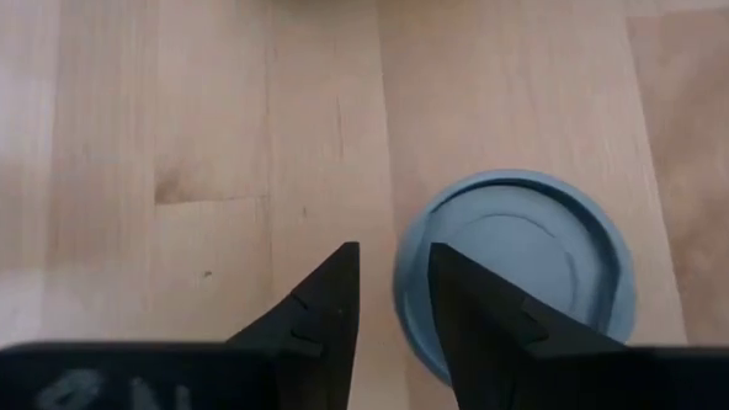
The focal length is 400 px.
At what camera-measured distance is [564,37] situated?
0.501 ft

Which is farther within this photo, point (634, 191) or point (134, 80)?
point (134, 80)

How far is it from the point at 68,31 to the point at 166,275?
11.9 centimetres

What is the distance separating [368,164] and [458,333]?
0.08 metres

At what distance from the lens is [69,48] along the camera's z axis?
173mm

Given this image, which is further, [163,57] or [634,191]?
[163,57]

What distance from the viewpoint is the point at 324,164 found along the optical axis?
0.15 meters

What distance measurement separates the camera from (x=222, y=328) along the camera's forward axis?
0.489 ft

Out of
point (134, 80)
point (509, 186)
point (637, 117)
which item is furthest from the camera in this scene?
point (134, 80)

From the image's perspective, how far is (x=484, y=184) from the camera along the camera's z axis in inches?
4.88

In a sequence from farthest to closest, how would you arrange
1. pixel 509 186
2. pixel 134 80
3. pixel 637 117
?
pixel 134 80 → pixel 637 117 → pixel 509 186

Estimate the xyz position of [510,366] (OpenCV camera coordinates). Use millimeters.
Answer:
(22, 25, 62)

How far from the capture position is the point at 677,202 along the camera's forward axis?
140 millimetres

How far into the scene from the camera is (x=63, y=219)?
0.530 ft

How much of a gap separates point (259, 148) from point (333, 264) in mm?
85

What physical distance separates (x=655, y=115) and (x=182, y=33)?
0.620 feet

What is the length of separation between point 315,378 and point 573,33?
0.16 meters

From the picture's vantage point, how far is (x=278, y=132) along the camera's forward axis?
0.16 metres

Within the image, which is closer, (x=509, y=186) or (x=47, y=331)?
(x=509, y=186)

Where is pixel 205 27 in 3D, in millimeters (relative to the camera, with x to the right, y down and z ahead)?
(-67, -75, 168)

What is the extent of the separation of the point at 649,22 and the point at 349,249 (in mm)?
147

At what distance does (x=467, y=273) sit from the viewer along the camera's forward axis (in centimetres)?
8.5

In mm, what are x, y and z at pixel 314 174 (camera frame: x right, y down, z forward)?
(-19, -12, 154)
